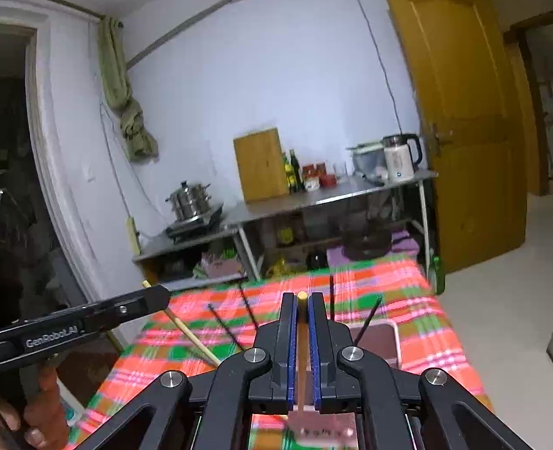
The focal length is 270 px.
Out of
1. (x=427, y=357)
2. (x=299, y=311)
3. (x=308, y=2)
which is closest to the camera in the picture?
(x=299, y=311)

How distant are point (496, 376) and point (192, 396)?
131.1 centimetres

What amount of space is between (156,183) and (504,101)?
2.452 metres

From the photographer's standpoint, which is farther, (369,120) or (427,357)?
(369,120)

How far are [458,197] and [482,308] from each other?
662mm

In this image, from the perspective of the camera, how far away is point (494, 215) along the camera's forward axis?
52.67 inches

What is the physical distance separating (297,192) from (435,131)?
3.004ft

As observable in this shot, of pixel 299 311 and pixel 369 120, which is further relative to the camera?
pixel 369 120

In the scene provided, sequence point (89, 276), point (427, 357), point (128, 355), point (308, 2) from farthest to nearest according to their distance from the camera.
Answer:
1. point (308, 2)
2. point (89, 276)
3. point (128, 355)
4. point (427, 357)

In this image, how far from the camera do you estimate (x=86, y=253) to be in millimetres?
1186

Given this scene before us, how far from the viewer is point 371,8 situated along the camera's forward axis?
130.6 centimetres

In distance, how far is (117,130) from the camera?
5.029 feet

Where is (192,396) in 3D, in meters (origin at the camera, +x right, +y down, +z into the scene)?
(-0.025, 0.049, 0.064)

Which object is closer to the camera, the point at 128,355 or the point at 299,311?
the point at 299,311

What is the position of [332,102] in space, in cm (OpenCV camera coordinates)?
(34.7, -78.0, 157.1)

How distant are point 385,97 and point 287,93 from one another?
0.637m

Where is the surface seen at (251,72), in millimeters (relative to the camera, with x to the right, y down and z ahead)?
(-182, -991, 1560)

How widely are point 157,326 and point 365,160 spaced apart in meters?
1.362

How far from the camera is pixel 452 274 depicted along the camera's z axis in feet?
4.871

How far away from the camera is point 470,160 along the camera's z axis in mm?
1248

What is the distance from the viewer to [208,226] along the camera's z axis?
1.465m

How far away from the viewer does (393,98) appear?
151.3cm

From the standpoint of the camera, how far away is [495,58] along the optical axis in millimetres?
1005
